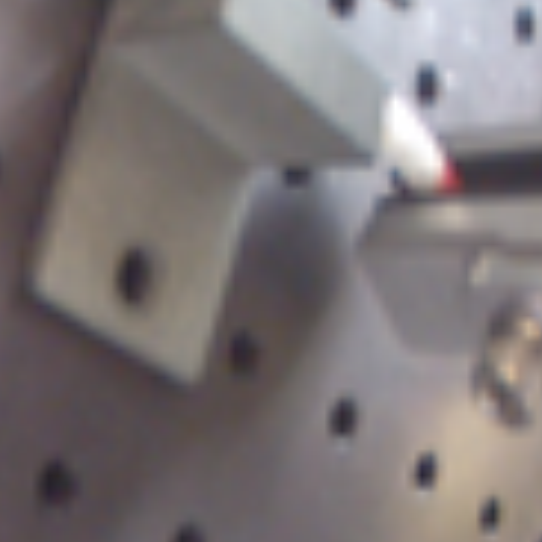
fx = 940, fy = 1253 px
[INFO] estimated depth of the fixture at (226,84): 12.2 cm.
